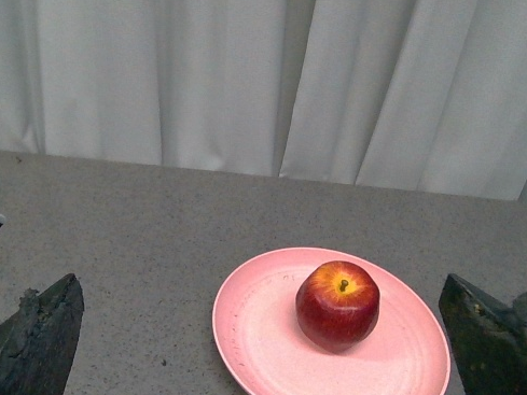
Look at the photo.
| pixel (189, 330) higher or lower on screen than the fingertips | lower |
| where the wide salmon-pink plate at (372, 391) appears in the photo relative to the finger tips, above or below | below |
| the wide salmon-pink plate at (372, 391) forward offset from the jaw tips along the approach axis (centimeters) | 18 |
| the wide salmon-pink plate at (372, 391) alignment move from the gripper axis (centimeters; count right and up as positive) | [13, -27] |
